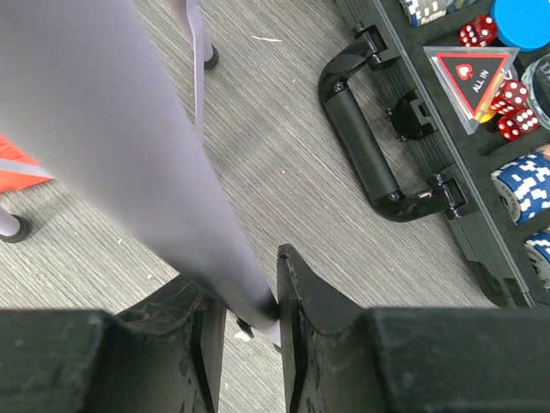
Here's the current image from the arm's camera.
Estimate, in the real 3D scene, the distance from the spot at column 255, row 166 to the spot at column 223, row 32. Report lengths in mm. Format: JSON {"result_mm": 116}
Which is at a greater distance from the camera, the spot at column 204, row 381 or the spot at column 336, row 136? Format: JSON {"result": "spot at column 336, row 136"}
Distance from camera: which is greater, the spot at column 255, row 166 or the spot at column 58, row 25? Format: JSON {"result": "spot at column 255, row 166"}
